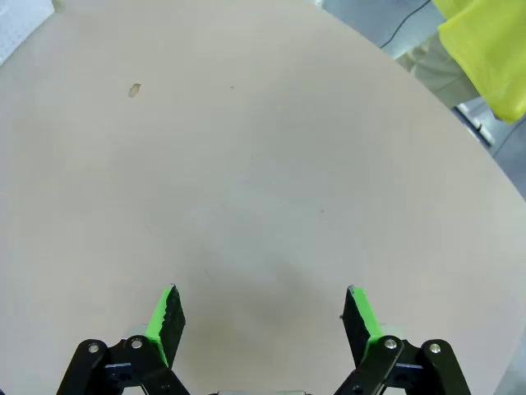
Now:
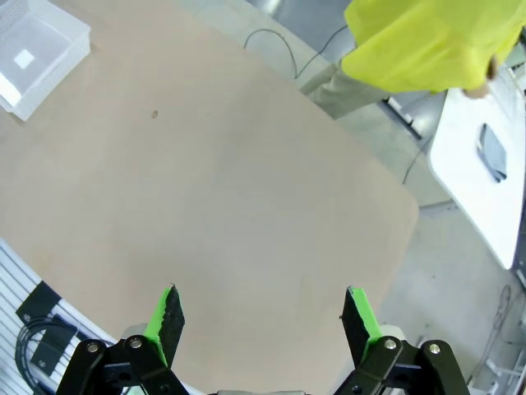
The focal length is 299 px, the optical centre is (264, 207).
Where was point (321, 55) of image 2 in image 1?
[384, 50]
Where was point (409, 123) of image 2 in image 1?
[478, 129]
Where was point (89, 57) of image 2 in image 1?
[53, 17]
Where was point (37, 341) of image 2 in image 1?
out of view
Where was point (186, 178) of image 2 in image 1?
[188, 208]
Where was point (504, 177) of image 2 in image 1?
out of view
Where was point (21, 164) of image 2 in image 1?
out of view
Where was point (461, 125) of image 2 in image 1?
out of view
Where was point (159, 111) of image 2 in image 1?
[145, 85]
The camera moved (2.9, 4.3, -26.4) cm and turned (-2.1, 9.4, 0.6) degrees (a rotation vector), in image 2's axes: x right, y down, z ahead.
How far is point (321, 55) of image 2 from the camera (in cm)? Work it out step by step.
In image 1: (384, 50)
Lens distortion: too large to triangulate
Estimated depth ~ 171.1 cm
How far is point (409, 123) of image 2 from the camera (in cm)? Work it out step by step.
In image 1: (478, 129)
Lens distortion: too large to triangulate
Estimated depth ~ 192.1 cm
